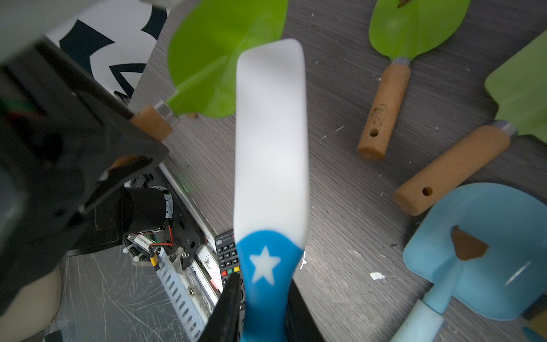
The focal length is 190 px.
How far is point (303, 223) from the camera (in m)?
0.080
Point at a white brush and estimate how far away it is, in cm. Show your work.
Pixel: (271, 133)
Edge pixels: (234, 190), (308, 190)
Size in pixels = 308 - 234 = 74 px
Actual size ≈ 3.3 cm
Distance from the camera = focal length × actual size / size in pixels = 190 × 3.3 / 74 = 8.5 cm
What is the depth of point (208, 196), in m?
0.287
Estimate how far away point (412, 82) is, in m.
0.177
